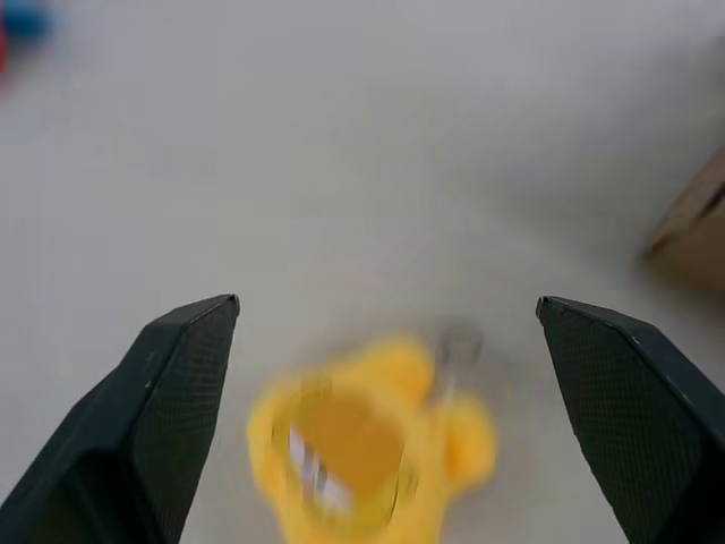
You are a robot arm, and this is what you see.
Which sits further from the lens, the surface at (x=202, y=399) or the surface at (x=300, y=502)? Return JSON.
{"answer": "surface at (x=300, y=502)"}

Which is closest to the camera between the surface at (x=148, y=345) and the surface at (x=397, y=450)? Return JSON.
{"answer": "surface at (x=148, y=345)"}

The surface at (x=300, y=502) to the surface at (x=359, y=401), how far, in cm? Return JSON.
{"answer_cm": 4.2}

From the camera, how far is the surface at (x=359, y=401), in cm? Return JSON.
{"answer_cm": 17.5}

Range to the surface at (x=317, y=452), in cm? Return JSON.
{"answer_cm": 16.5}

What's the distance between the surface at (x=480, y=472) and the surface at (x=317, y=452), in cm? Return JSON.
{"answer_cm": 6.3}

Is the surface at (x=480, y=472) less than 20 cm out from the lens? Return JSON.
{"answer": true}

